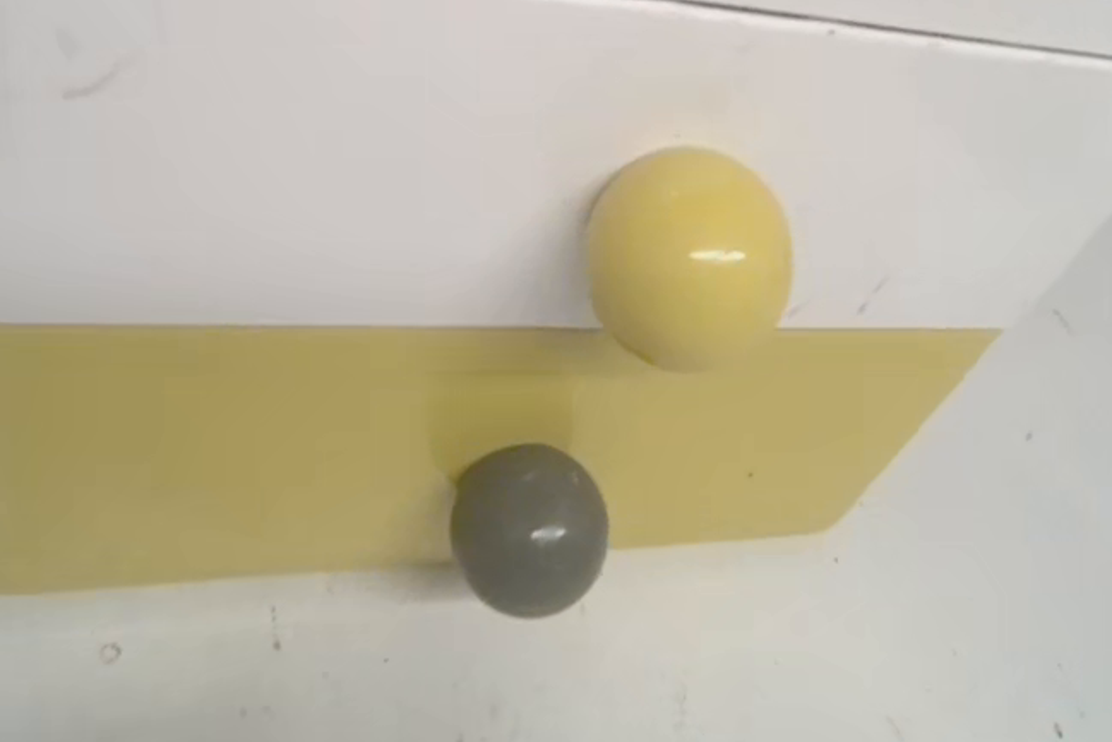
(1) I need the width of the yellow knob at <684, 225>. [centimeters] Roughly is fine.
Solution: 3
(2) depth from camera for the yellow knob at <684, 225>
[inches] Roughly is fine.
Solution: 6
